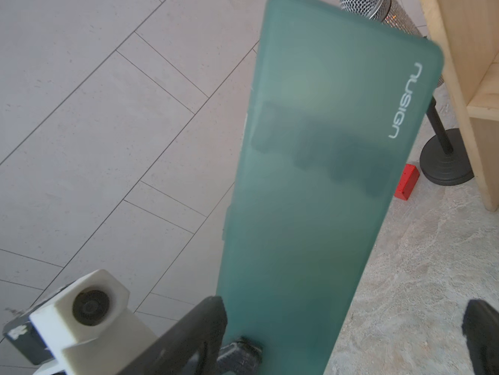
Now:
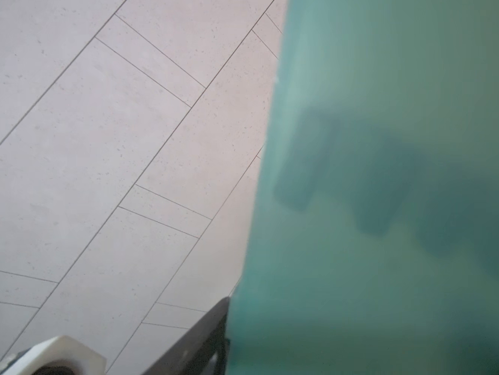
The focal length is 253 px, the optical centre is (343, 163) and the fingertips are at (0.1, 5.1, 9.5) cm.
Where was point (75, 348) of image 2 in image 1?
[109, 279]
